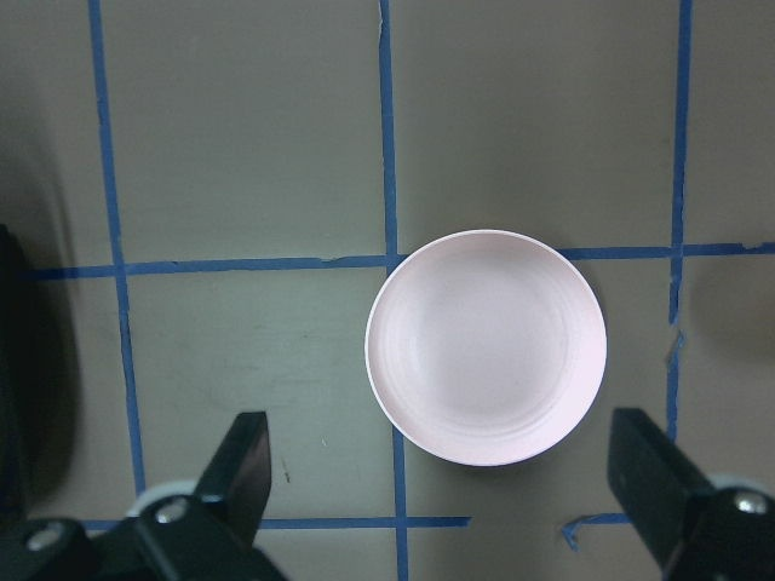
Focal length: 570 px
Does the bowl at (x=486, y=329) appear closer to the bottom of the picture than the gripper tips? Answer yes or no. no
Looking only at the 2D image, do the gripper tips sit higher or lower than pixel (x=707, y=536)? higher
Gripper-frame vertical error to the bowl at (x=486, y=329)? down by 6.4 centimeters
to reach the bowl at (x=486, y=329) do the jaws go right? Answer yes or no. yes
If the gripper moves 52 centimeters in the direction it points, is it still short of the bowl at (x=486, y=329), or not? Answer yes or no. no
